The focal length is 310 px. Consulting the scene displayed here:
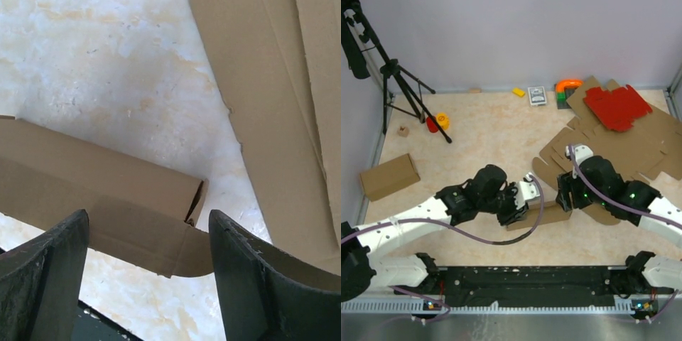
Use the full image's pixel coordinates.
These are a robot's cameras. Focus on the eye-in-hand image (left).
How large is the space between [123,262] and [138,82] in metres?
0.176

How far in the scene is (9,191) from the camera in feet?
0.518

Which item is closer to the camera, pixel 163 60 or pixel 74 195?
pixel 74 195

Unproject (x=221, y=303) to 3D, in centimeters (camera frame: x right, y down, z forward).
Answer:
(2.0, 5.3, 12.2)

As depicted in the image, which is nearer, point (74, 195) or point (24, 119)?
point (74, 195)

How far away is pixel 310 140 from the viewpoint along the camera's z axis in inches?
10.54

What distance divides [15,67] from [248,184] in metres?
0.258

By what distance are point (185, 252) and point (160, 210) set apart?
0.084 feet

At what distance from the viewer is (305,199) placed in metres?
0.271

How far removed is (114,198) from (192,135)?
0.144 m

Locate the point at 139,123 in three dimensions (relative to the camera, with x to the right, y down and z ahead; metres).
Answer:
(-0.030, -0.044, 0.291)

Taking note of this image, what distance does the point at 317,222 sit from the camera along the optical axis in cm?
27.2

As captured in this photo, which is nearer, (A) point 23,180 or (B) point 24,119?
(A) point 23,180

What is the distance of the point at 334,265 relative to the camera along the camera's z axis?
0.894 feet

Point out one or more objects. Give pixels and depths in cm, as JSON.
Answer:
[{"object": "box", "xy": [69, 167], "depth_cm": 18.9}]

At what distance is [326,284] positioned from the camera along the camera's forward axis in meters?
0.067

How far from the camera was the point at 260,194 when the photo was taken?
0.909 feet

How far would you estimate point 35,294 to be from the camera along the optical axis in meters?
0.078
